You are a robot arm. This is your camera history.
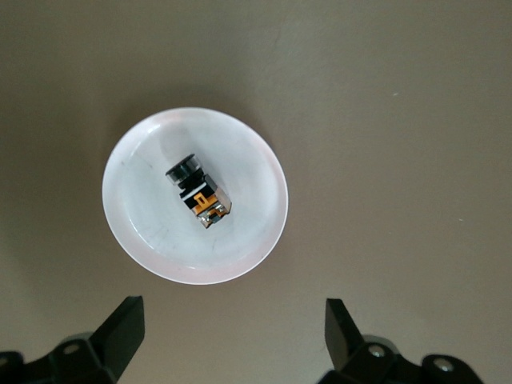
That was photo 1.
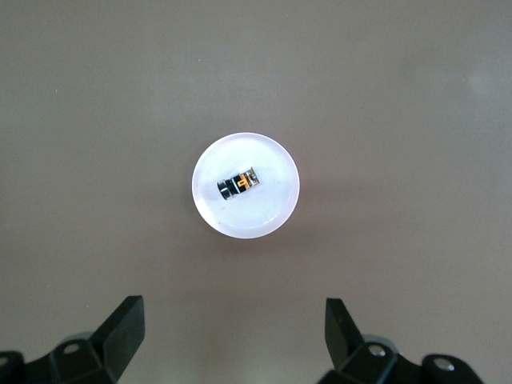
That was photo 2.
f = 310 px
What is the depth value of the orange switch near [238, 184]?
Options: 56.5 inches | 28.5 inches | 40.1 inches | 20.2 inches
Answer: 20.2 inches
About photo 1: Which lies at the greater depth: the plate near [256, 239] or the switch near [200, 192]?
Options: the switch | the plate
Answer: the plate
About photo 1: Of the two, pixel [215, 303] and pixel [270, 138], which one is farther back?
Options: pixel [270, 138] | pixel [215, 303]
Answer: pixel [215, 303]
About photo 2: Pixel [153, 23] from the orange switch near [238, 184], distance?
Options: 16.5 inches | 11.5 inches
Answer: 11.5 inches
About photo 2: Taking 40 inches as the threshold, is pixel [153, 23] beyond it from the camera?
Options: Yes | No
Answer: No
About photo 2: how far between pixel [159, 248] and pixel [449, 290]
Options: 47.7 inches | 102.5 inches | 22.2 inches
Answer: 22.2 inches
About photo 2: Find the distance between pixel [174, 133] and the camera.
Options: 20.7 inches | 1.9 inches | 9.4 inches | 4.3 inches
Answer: 20.7 inches
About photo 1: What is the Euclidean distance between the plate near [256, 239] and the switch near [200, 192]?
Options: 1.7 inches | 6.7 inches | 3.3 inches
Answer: 3.3 inches
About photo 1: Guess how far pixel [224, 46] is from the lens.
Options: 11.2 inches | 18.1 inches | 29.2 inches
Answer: 11.2 inches
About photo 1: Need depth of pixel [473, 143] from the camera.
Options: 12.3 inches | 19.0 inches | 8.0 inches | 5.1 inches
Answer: 12.3 inches
